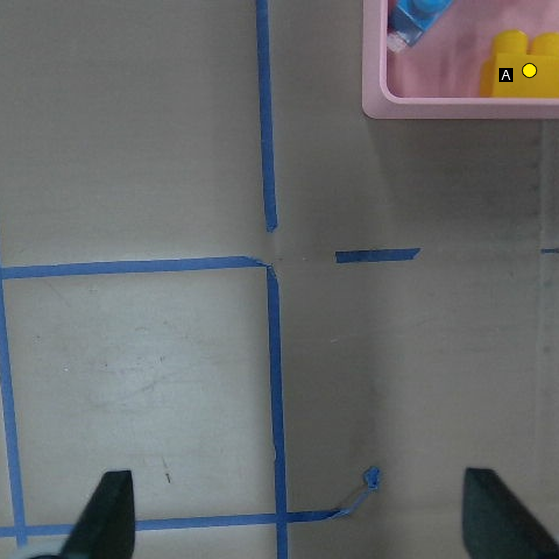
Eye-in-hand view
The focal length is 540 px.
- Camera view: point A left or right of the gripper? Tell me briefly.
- Right.
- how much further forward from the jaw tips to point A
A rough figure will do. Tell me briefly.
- Around 29 cm to go.
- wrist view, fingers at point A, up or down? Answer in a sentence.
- It has to go up to point at point A.
